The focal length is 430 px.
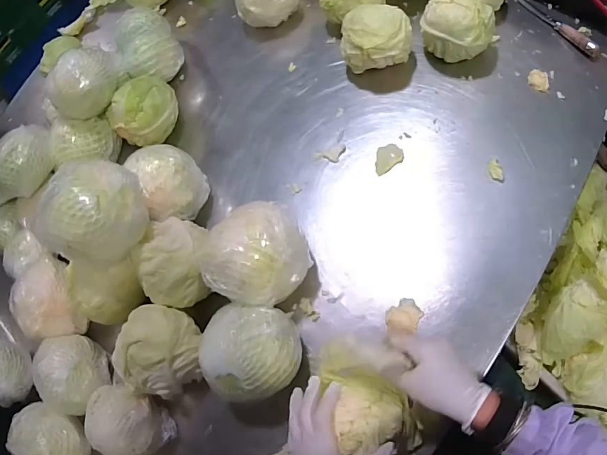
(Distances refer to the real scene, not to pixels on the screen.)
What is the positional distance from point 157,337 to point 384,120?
465mm

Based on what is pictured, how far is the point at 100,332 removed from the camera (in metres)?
0.696

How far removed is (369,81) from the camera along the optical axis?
2.288ft

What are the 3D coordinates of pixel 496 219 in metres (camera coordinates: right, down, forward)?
(0.274, -0.012, 0.571)

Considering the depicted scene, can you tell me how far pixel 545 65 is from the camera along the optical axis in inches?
24.56

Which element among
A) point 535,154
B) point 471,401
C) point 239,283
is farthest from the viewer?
point 535,154

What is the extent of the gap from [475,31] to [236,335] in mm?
550

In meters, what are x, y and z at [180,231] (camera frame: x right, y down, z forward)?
(-0.171, 0.006, 0.580)

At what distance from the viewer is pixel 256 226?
520 millimetres

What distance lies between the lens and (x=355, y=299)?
0.580 metres

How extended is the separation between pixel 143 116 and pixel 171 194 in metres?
0.163

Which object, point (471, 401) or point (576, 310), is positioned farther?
point (576, 310)

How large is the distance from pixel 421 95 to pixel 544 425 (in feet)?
1.729

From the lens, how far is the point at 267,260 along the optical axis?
1.684 ft

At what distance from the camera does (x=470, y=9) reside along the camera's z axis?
1.873 ft

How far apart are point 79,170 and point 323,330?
0.399 meters

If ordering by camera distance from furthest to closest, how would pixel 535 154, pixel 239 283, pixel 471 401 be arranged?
pixel 535 154 → pixel 239 283 → pixel 471 401

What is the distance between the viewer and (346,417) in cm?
42.5

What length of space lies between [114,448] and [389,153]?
0.592m

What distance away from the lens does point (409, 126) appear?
64.8 centimetres

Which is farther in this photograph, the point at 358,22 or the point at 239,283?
the point at 358,22

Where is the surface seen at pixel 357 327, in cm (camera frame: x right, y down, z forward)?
(7.0, 13.2, 55.8)
